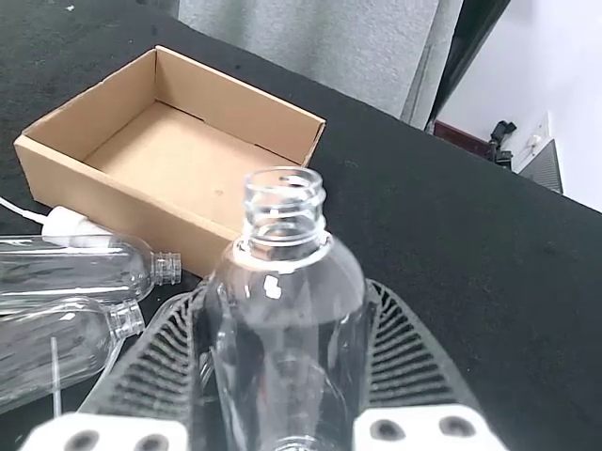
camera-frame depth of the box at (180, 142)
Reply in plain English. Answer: That's 13.7 inches.
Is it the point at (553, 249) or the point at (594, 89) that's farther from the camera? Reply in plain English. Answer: The point at (594, 89), it's more distant.
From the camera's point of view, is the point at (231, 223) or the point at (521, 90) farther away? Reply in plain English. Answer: The point at (521, 90) is deeper.
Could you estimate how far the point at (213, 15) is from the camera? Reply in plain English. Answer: Its depth is about 24.4 inches.
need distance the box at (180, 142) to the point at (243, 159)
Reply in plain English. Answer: I get 2.1 inches.
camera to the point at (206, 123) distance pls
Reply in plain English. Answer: The camera is 14.6 inches from the point at (206, 123).
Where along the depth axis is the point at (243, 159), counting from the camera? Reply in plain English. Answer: Roughly 13.9 inches from the viewpoint.
